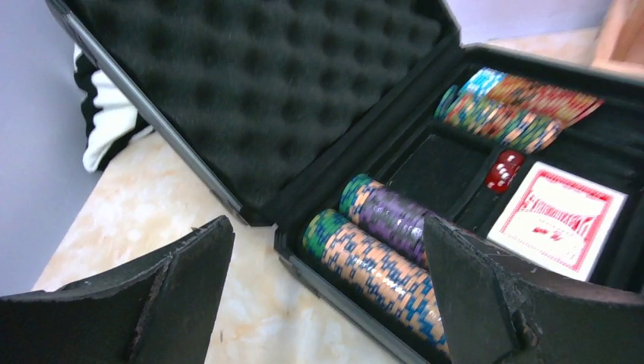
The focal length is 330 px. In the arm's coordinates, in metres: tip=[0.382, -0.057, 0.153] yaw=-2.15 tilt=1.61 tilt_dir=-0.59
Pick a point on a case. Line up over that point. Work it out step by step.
Case: pixel (287, 90)
Where the gripper would land: (349, 303)
Gap right in the image ≈ -0.039 m
Gap up in the image ≈ 0.162 m
Image right, in the arm's axes = (cos(yaw), sin(yaw)) = (cos(-2.15), sin(-2.15)) = (-0.547, -0.837)
Image up, in the arm's axes = (-sin(yaw), cos(yaw)) = (0.837, -0.547)
Move = gap right * image right + gap up * image up = -0.039 * (-0.547, -0.837) + 0.162 * (0.837, -0.547) = (0.157, -0.056) m
Target = tip + move = (0.382, -0.057) + (0.157, -0.056) = (0.539, -0.113) m
Distance to move = sqrt(0.157^2 + (-0.056)^2) = 0.167 m
Lined up before the move (within 0.02 m)? 0.167 >= 0.02, so no
